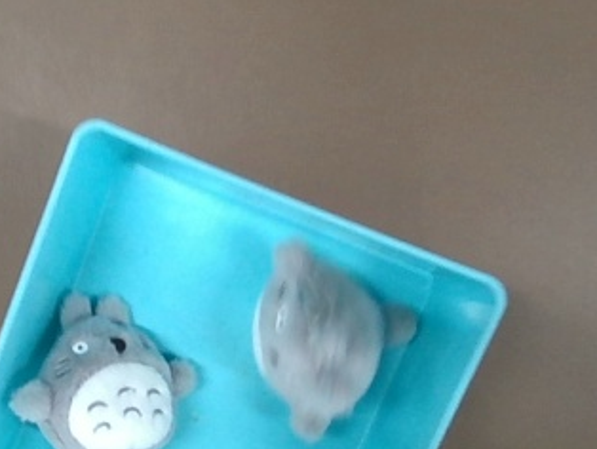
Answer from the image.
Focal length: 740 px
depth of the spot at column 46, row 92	47.2 centimetres
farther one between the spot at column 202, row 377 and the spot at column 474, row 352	The spot at column 202, row 377
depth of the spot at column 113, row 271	48.0 centimetres
